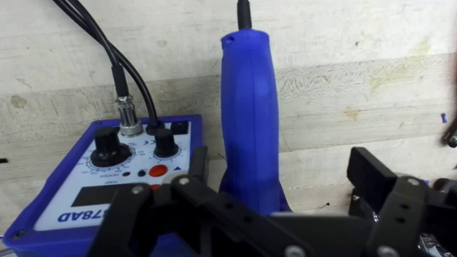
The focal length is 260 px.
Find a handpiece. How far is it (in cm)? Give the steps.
Position in the image: (251, 118)
Opposite edges: (222, 125), (278, 118)
Size in the image = √((278 - 222)² + (125 - 118)²) = 56 px
True size ≈ 3.7 cm
Depth = focal length × true size / size in the image = 260 × 3.7 / 56 = 17.2 cm
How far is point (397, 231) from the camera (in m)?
0.08
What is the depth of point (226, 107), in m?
0.17
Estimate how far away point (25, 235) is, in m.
0.13
